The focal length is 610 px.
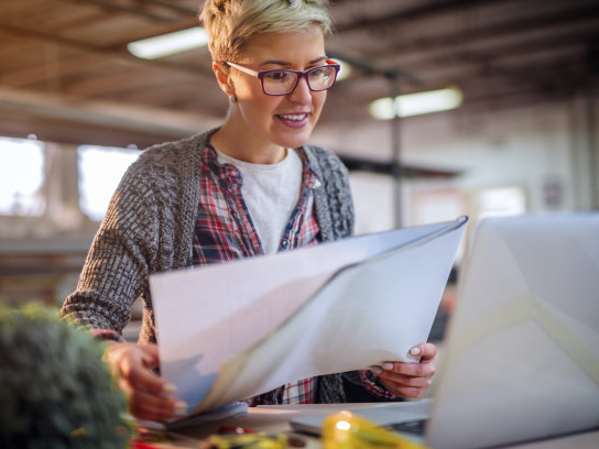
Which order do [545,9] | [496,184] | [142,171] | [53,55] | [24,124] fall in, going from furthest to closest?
[496,184]
[53,55]
[545,9]
[24,124]
[142,171]

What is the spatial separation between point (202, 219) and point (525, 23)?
22.1ft

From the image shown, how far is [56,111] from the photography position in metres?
2.67

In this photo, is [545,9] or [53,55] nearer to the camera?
[545,9]

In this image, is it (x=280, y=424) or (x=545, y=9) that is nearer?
(x=280, y=424)

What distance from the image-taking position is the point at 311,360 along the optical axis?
0.68 m

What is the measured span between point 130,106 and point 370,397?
33.8 ft

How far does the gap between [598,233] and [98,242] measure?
0.70 meters

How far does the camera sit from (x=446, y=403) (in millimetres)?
552

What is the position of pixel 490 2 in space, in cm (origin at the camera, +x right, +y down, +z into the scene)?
(196, -228, 621)

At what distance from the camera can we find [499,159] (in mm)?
10676

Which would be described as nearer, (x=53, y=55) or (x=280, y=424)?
(x=280, y=424)

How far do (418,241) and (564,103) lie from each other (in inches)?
416

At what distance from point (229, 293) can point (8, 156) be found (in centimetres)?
802

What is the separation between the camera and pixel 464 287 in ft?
1.78

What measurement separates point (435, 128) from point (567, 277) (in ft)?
37.2

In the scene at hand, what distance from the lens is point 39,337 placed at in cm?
47

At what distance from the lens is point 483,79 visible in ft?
31.1

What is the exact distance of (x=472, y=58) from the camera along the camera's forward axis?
7983 millimetres

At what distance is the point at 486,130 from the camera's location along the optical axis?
10.9 m

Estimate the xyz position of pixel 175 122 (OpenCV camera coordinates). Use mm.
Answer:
(-2327, -1914, 11441)

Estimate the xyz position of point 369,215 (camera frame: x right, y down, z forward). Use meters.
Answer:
(1.41, -0.19, 12.19)

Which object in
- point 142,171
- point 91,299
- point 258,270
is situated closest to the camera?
point 258,270
